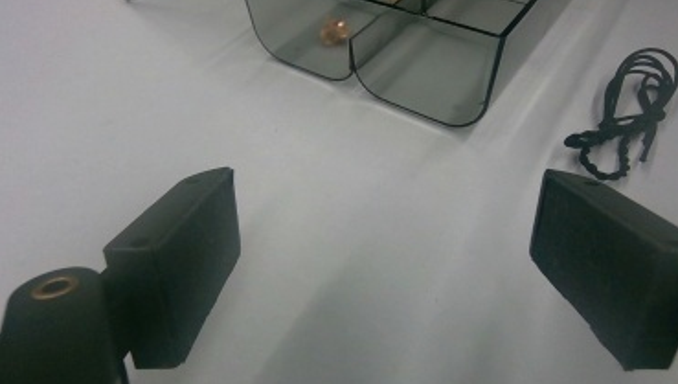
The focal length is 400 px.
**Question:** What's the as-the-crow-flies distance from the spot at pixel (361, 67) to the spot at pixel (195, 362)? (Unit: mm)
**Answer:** Estimated: 127 mm.

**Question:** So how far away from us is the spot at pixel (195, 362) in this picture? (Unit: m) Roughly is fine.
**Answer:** It's roughly 0.11 m from the lens.

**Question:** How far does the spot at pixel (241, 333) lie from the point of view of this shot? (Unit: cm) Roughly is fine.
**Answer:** Its depth is about 12 cm.

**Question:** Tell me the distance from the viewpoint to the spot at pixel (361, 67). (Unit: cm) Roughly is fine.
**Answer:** 17 cm or so.

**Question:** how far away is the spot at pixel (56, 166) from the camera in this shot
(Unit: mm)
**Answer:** Roughly 172 mm.

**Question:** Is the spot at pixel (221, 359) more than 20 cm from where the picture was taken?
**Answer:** No.

